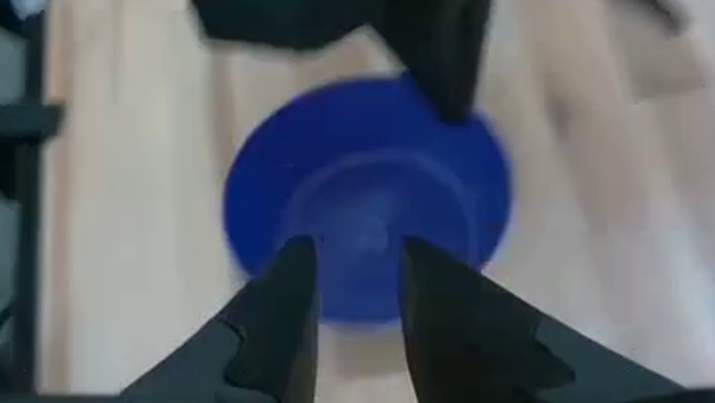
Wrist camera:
- What's the camera's distance to the blue mini bowl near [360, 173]?
[A] 160mm
[B] 302mm
- B
- Sideways, where's the blue mini bowl compared to the fingertips?
- right: 19mm
